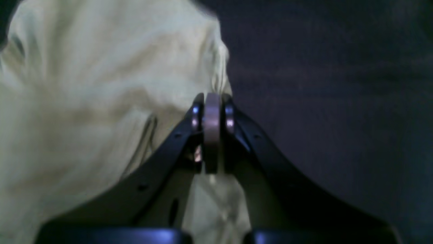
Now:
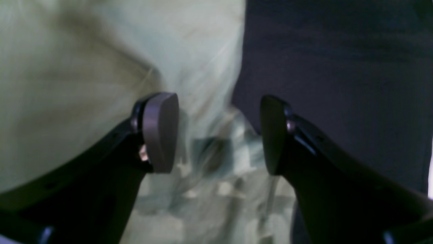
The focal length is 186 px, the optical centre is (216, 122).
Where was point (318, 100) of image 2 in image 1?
[317, 148]
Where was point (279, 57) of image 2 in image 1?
[261, 102]
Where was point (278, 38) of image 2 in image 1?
[258, 80]
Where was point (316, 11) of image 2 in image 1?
[300, 44]
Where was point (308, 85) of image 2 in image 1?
[302, 132]
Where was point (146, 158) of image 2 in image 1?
on the gripper
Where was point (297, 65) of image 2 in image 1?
[285, 109]
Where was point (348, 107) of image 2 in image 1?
[359, 154]
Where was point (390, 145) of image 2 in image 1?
[427, 199]
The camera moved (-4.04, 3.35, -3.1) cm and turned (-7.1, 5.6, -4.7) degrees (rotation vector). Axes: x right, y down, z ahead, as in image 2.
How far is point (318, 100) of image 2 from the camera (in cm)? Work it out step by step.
Same point in image 1: (317, 148)
Lens distortion: small
Without the rotation = (317, 148) rotated by (7.1, -5.6, 4.7) degrees = (292, 131)
Disparity in y = 131 - 100 = 31 px
Pixels from centre = 131 - 122 = 9 px
Depth = (focal length * move down - pixels from centre * move ahead) / disparity = (186 * 3.35 - 9 * (-3.1)) / 31 = (623.1 - (-27.9)) / 31 = 651 / 31 = 21.0 cm
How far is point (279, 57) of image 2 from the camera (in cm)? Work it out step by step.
Same point in image 1: (261, 102)
Lens distortion: small
Without the rotation = (261, 102) rotated by (7.1, -5.6, 4.7) degrees = (245, 82)
Disparity in x = 245 - 279 = -34 px
Pixels from centre = 245 - 216 = 29 px
Depth = (focal length * move right - pixels from centre * move ahead) / disparity = (186 * (-4.04) - 29 * (-3.1)) / (-34) = (-751.44 - (-89.9)) / (-34) = -661.54 / (-34) = 19.5 cm
